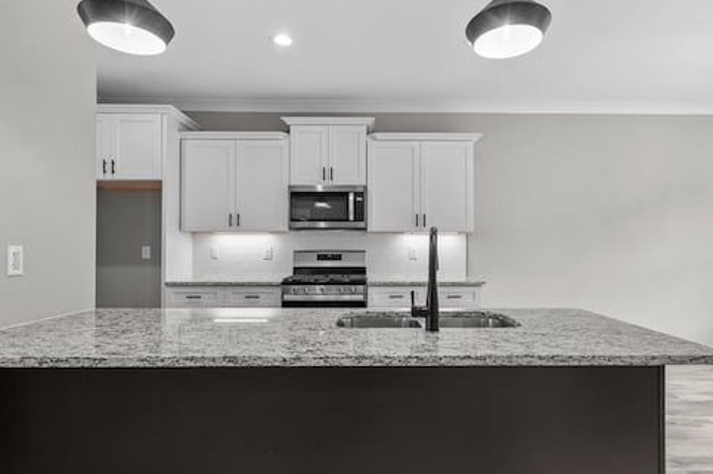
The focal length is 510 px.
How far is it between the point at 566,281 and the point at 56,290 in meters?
4.35

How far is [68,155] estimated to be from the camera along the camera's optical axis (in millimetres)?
2064

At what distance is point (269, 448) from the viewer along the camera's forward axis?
1511mm

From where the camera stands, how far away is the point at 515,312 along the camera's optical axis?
2.22 metres

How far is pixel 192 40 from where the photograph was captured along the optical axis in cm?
350

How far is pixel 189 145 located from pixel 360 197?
5.18 feet

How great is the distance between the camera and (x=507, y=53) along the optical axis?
1.68 m

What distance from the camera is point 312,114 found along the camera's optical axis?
4918 millimetres

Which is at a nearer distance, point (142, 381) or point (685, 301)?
point (142, 381)

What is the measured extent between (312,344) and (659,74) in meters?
4.05

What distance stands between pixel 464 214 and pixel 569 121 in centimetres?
153

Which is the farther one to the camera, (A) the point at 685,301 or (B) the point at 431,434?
(A) the point at 685,301

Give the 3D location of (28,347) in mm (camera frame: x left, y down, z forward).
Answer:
(860, 292, 1362)

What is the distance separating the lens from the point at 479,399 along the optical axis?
58.7 inches

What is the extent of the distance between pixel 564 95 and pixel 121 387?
174 inches

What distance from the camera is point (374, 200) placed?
14.9 ft

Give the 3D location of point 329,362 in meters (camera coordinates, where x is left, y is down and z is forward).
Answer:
(0.06, 0.31, 1.26)

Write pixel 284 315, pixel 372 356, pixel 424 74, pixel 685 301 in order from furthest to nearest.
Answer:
pixel 685 301, pixel 424 74, pixel 284 315, pixel 372 356

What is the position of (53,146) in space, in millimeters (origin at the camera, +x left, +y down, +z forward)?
(1142, -340, 1966)

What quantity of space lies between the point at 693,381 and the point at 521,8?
4132 mm

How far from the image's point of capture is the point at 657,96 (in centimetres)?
465

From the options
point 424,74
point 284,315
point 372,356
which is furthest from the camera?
point 424,74

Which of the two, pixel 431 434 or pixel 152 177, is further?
pixel 152 177
